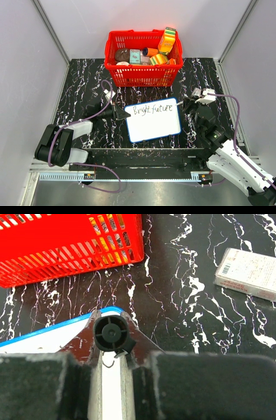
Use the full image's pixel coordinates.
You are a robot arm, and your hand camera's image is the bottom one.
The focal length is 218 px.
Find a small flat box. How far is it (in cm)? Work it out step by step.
Location: (254, 275)
Edges: (250, 294), (259, 254)
Size in pixels = sqrt((259 - 250)**2 + (294 - 254)**2) = 41 px
Actual size ~ 7.1 cm
Depth = focal length * actual size / size in pixels = 218 * 7.1 / 41 = 37.8 cm
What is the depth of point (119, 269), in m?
0.484
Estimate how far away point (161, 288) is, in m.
0.424
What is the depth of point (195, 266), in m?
0.425
